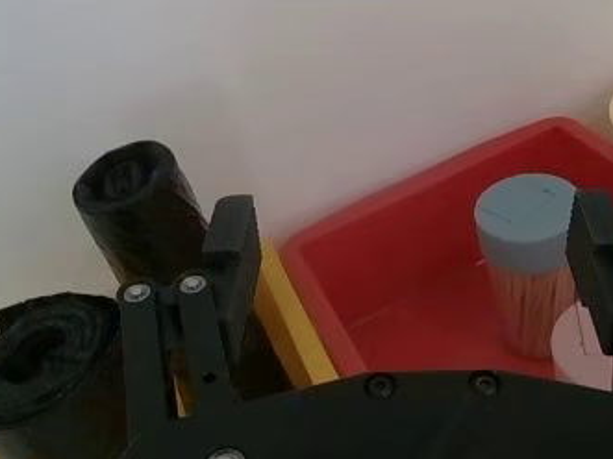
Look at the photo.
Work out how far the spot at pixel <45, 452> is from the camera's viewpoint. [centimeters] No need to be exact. Around 21 centimeters.
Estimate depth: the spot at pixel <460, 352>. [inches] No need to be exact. Looks like 15 inches.
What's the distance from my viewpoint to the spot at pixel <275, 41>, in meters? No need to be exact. About 0.35 meters from the camera.
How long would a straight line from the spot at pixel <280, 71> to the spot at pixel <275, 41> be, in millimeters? I get 15 millimeters.
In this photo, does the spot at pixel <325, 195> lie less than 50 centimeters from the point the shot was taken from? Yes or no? yes
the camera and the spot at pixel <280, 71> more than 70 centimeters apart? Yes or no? no
